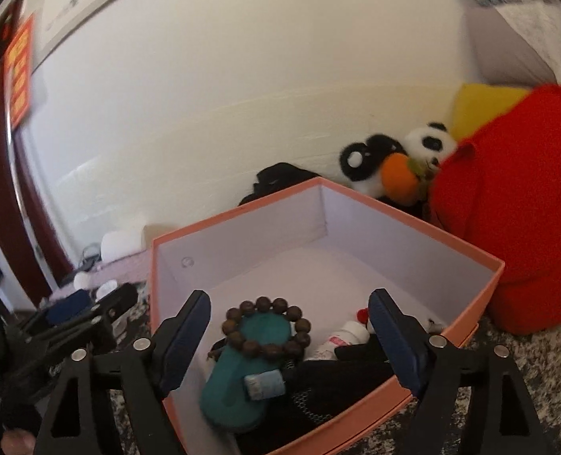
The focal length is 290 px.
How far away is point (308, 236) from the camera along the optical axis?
0.460 m

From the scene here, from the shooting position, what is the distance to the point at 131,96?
1.718 ft

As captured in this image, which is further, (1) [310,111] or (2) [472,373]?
(1) [310,111]

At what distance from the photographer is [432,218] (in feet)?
1.069

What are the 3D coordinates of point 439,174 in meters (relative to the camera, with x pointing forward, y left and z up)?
(0.307, -0.233, 0.078)

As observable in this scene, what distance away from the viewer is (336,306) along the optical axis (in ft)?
1.086

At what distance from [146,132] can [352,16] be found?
61.4cm

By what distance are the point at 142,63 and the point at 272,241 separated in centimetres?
58.5

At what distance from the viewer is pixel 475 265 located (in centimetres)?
18.7

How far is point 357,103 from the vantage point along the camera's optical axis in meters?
0.536

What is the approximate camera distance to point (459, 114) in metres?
0.483

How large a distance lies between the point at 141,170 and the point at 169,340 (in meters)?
0.699

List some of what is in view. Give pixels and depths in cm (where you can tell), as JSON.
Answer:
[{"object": "brown bead bracelet", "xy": [267, 328]}, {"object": "red bag", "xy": [534, 213]}, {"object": "small white bottle", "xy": [343, 340], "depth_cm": 23.8}, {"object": "teal case", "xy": [239, 380], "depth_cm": 20.1}, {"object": "pink open box", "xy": [474, 301], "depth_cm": 13.8}, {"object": "orange ball", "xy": [398, 179], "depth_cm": 39.7}]

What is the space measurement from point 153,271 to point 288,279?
209mm

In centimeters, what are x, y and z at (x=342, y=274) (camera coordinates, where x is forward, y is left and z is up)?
(38.3, -9.7, -7.5)

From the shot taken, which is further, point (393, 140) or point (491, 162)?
point (393, 140)

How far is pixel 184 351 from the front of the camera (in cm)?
6.7

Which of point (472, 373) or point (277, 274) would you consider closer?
point (472, 373)
